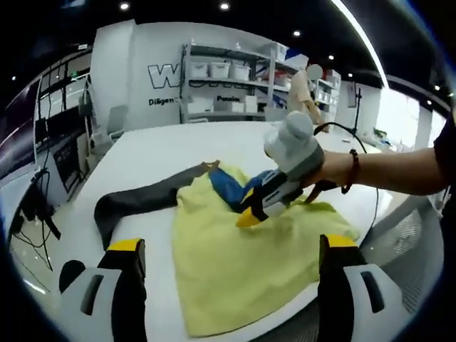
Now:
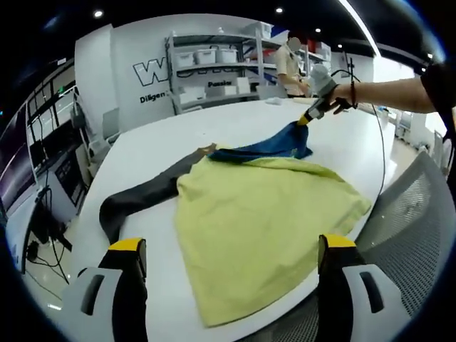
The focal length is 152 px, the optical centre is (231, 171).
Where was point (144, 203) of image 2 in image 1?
[142, 207]
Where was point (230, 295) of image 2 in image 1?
[219, 308]
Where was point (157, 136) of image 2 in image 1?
[161, 142]
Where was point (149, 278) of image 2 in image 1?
hidden
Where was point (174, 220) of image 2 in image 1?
[171, 229]
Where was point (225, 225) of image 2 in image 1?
[220, 241]
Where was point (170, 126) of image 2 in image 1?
[175, 134]
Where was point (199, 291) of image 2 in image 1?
[189, 301]
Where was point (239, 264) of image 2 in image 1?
[231, 280]
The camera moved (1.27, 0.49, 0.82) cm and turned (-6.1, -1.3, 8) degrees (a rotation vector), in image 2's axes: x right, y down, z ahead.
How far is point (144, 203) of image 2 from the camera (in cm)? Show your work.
Match in image 1: (142, 207)
Lens distortion: too large to triangulate
Estimated depth ~ 28.7 cm
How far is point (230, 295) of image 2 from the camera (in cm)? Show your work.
Match in image 1: (219, 308)
Lens distortion: too large to triangulate
Estimated depth ~ 14.4 cm
